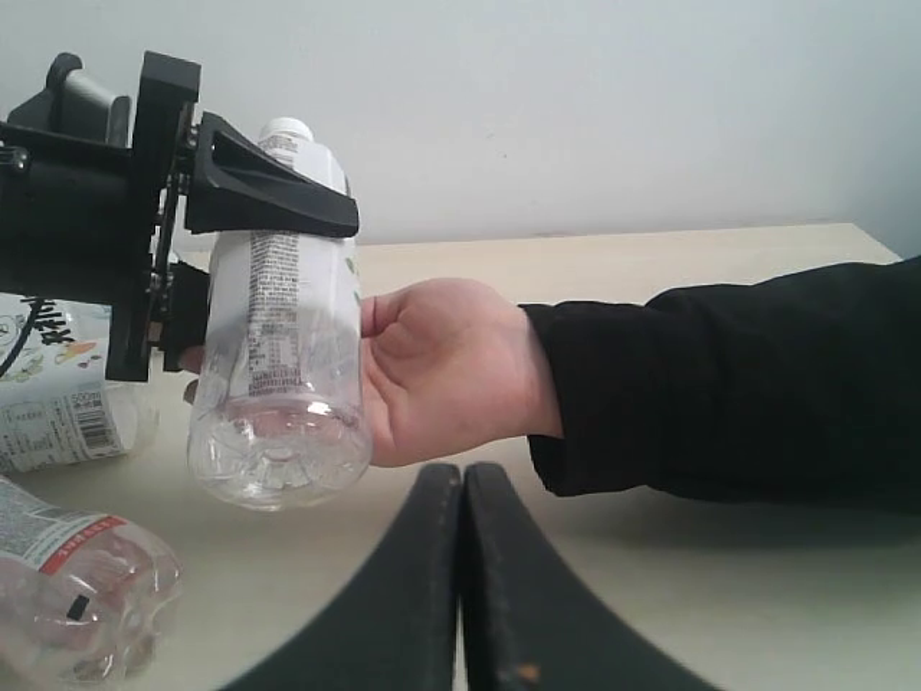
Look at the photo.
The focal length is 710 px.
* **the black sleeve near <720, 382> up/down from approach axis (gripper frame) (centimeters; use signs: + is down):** 5.3
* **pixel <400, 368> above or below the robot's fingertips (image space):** above
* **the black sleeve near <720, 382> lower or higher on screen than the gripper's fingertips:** higher
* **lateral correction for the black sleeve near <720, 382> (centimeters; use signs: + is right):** 10.8
